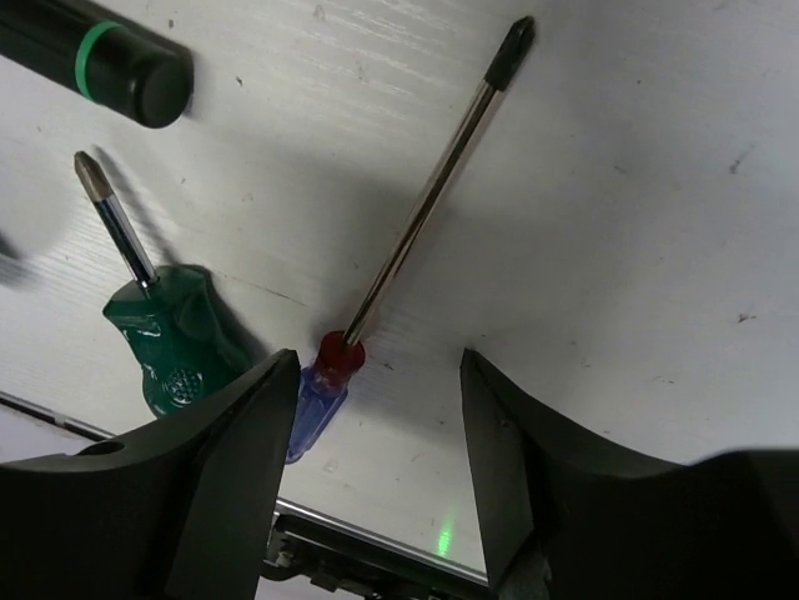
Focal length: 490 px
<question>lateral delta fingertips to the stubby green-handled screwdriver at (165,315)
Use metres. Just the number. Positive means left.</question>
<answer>0.060</answer>
